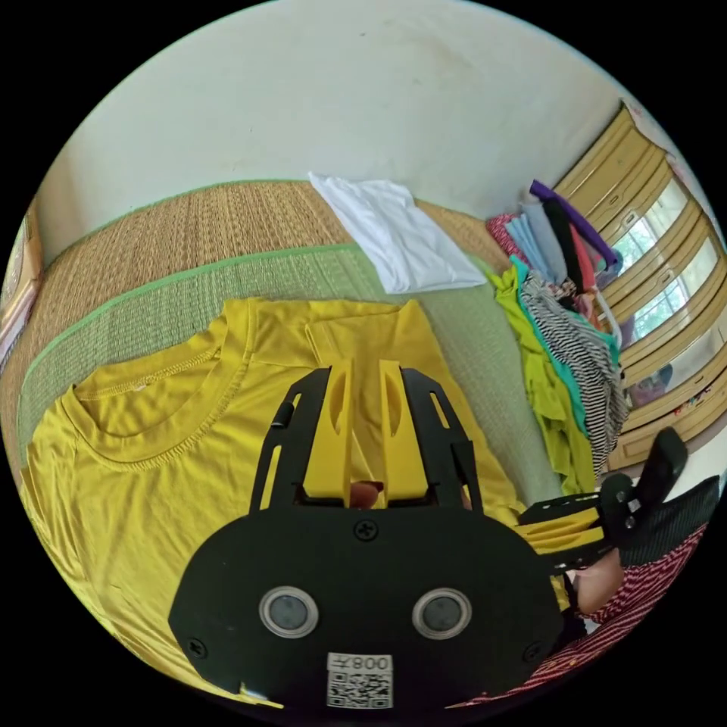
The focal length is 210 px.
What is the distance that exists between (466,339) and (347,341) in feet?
0.701

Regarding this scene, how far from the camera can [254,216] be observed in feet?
0.915

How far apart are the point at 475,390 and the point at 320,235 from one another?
352 mm

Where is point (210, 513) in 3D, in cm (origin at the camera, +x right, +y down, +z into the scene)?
(-13.7, 12.4, 12.8)

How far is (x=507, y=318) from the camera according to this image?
0.424m

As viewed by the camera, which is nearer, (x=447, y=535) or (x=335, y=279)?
(x=447, y=535)

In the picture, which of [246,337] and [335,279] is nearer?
[246,337]

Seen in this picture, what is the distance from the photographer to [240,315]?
192mm

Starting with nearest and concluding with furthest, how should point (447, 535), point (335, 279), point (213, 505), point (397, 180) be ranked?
point (447, 535), point (213, 505), point (335, 279), point (397, 180)

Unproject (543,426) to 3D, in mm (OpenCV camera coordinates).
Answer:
(325, 103, 305)

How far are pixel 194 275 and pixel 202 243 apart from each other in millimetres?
73

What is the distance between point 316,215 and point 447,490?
1.450 feet

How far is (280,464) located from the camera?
0.220 feet

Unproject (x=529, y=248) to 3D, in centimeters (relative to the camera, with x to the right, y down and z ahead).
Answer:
(62.6, -47.3, 59.5)

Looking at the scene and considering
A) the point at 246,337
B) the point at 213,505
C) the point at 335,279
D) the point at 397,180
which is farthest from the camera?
the point at 397,180

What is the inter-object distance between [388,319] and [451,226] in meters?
0.549

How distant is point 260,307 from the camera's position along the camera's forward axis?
201 millimetres

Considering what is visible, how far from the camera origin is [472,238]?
1.942ft

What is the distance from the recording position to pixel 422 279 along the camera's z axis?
320mm

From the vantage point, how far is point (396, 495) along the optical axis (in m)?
0.061

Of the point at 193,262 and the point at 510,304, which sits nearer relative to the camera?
the point at 193,262

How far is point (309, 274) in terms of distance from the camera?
0.270 meters

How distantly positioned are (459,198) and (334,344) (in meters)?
0.791
